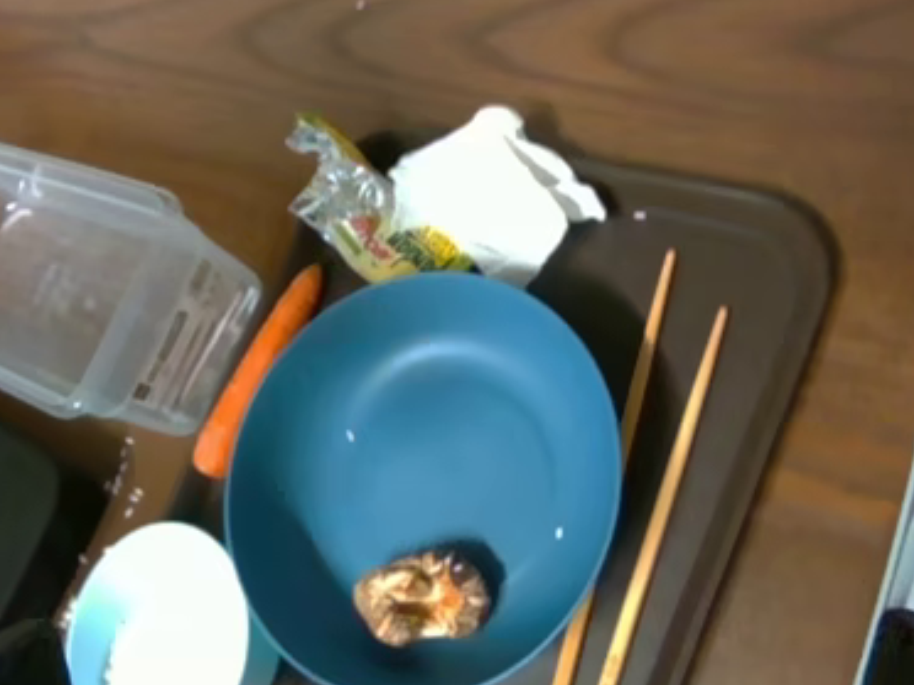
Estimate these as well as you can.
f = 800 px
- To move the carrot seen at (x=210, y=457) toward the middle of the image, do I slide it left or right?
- Right
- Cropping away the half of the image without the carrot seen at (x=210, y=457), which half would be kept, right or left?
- Left
